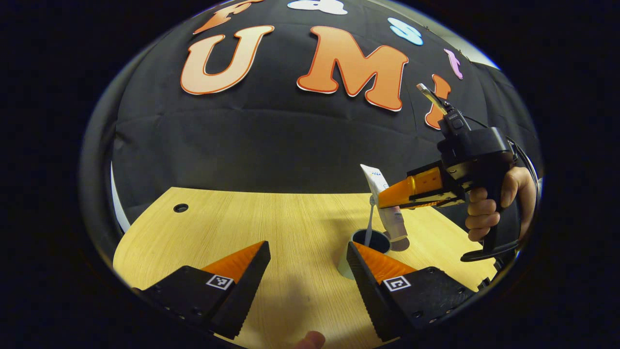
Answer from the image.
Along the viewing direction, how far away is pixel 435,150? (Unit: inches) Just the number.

23.5

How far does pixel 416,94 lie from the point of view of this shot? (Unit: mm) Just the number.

418

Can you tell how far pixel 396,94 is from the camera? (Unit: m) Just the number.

0.413

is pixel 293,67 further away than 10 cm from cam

Yes.

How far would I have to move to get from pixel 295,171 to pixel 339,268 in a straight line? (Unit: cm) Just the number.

36.8

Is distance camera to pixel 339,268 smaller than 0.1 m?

No.

